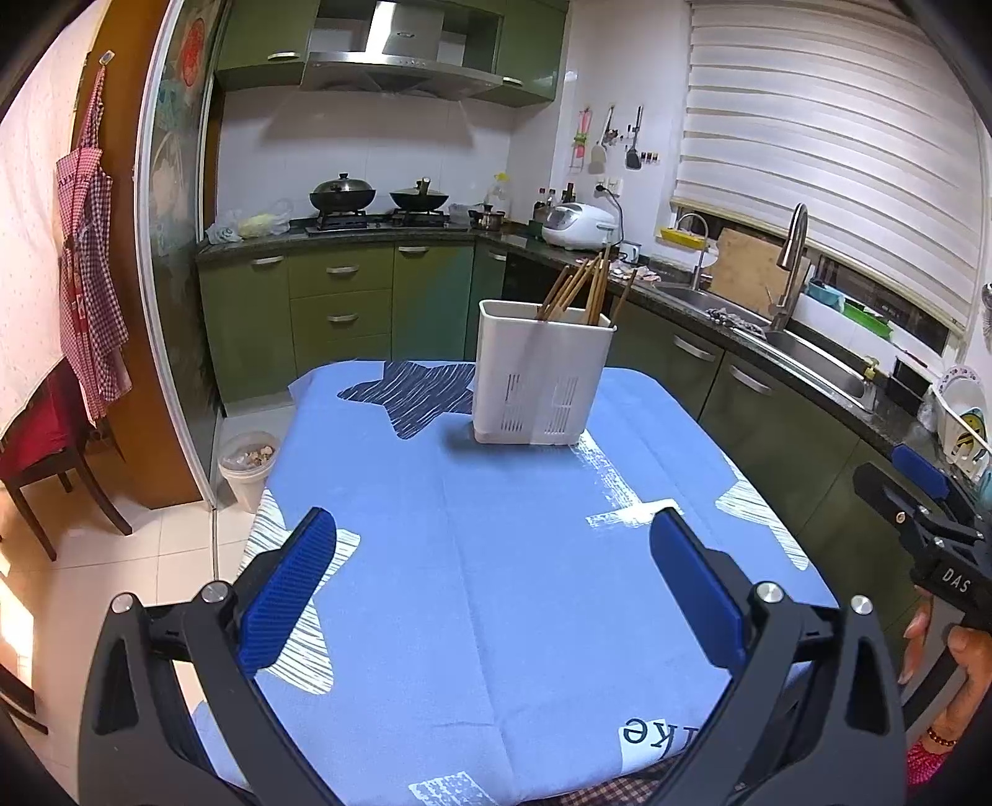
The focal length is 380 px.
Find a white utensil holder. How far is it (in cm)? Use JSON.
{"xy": [539, 373], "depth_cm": 40.4}
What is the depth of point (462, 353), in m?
2.04
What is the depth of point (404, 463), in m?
0.41
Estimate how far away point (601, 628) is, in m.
0.26
